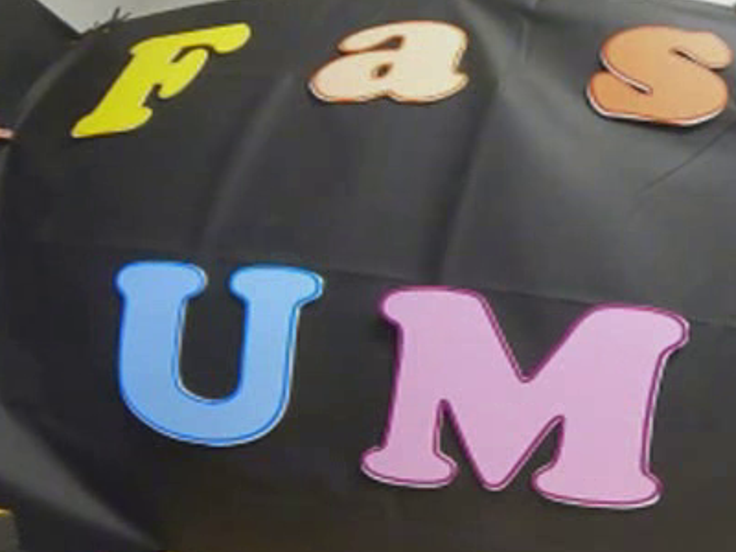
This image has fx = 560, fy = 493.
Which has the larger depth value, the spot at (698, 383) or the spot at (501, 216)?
It's the spot at (501, 216).
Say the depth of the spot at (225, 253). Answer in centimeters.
About 84.9 centimeters from the camera.
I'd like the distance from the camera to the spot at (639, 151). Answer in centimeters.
The spot at (639, 151) sits about 66.9 centimeters away.
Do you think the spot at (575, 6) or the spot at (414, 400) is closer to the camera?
That's the spot at (414, 400).
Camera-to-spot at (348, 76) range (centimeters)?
Somewhere near 87.4 centimeters.
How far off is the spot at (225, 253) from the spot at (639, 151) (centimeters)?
61.6 centimeters or so.
